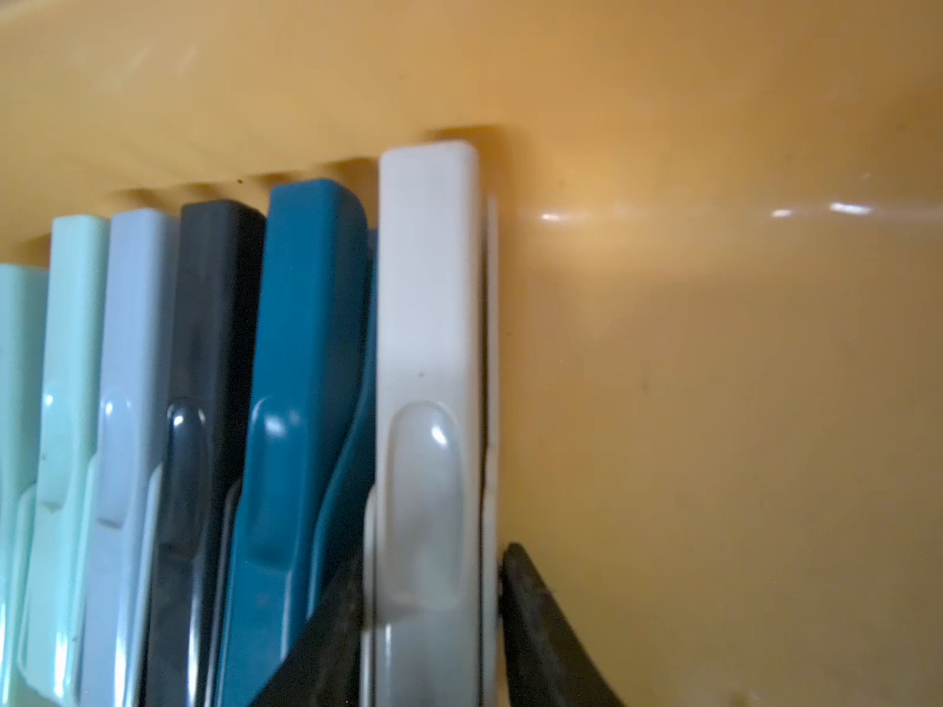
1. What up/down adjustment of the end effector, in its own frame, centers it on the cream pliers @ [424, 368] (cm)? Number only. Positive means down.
-5.0
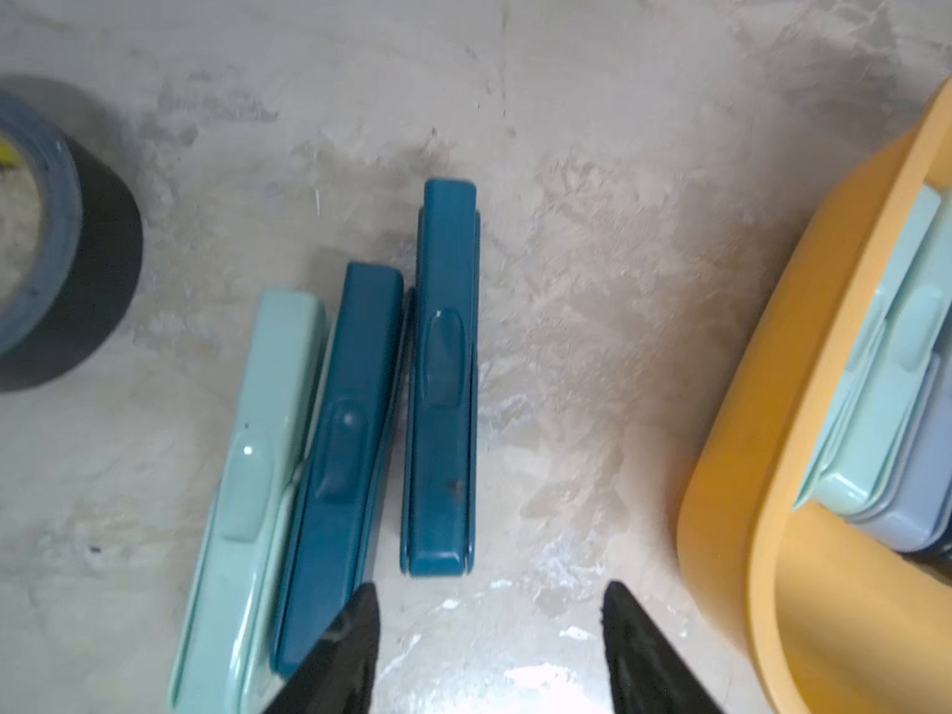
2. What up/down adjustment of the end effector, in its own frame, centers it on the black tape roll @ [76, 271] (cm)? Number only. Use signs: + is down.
-4.9
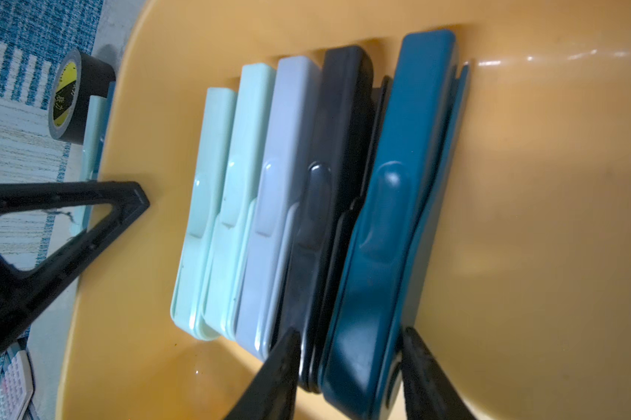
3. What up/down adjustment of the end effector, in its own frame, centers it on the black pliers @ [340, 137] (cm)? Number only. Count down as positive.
-6.5
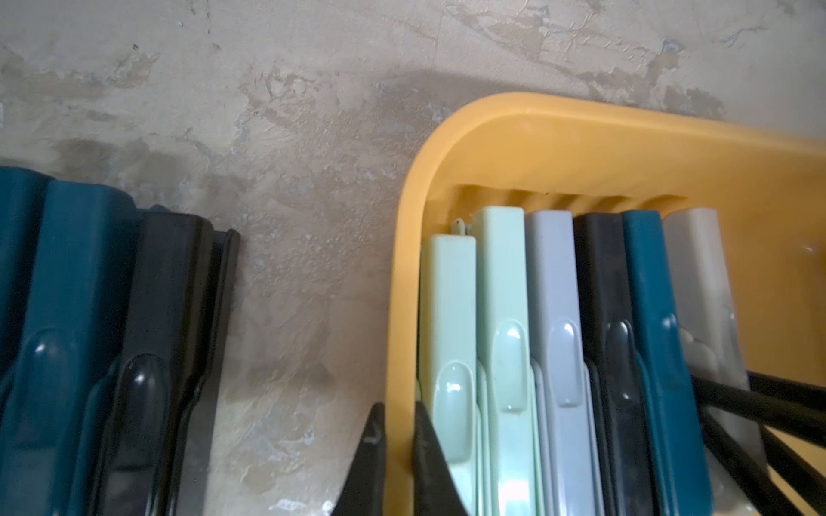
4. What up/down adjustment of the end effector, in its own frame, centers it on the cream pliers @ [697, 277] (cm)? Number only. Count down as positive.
-0.8
